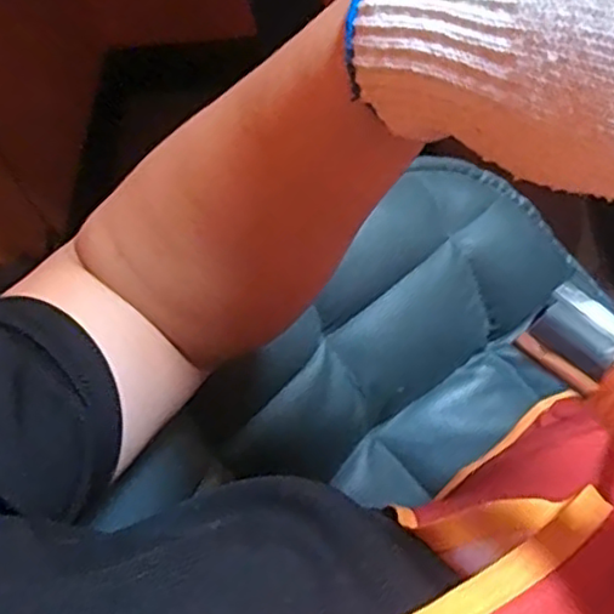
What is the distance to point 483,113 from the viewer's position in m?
0.20

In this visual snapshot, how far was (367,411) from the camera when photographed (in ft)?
1.75

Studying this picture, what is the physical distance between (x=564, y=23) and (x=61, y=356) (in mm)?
223

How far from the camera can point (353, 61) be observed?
0.21 metres

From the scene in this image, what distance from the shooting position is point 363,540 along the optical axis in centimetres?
27.4

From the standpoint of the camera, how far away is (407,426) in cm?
57.5

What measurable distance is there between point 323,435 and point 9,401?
0.894 ft

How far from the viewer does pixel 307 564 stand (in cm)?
26.0

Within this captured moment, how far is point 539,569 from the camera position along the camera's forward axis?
227 millimetres

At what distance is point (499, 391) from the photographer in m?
0.59

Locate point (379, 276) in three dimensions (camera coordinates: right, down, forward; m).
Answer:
(0.051, -0.022, 0.513)

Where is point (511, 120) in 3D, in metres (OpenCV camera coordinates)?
(0.054, -0.050, 0.193)

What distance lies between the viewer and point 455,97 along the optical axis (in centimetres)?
19.8

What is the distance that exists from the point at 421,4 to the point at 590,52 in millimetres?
48

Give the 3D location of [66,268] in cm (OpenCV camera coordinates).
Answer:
(-11.2, -1.8, 34.9)
